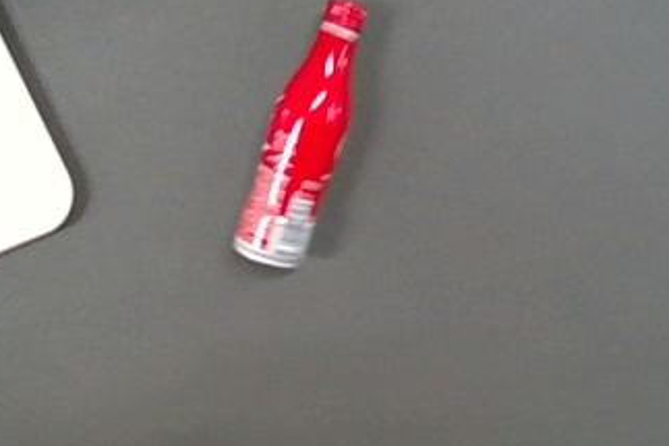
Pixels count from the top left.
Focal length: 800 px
Q: The bottle near 305,133, length end to end in mm?
A: That's around 184 millimetres.
Q: Is the bottle near 305,133's width bigger than 100 millimetres? Return a boolean.
A: False
Q: Checking: how far is the bottle near 305,133 from my camera right now in mm?
A: Depth: 539 millimetres.
